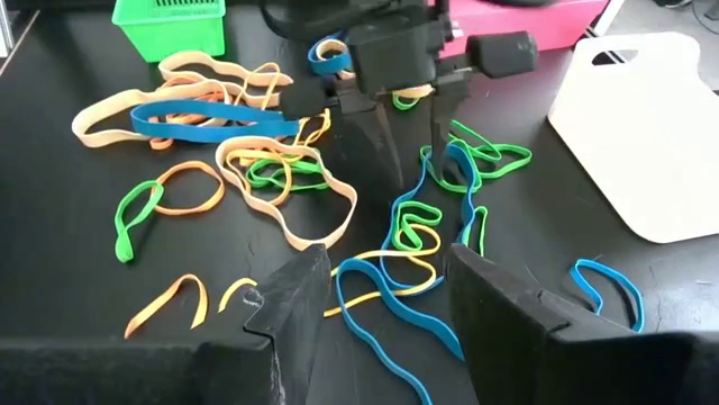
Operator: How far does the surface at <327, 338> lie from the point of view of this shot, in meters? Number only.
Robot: 0.252
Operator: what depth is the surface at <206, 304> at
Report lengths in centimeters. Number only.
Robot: 25.8
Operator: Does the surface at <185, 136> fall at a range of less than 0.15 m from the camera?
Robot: No
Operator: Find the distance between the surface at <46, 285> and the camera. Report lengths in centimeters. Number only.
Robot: 26.3
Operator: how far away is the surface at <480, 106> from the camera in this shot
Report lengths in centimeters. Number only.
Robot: 41.2
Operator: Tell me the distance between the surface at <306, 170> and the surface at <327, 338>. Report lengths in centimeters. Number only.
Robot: 14.9
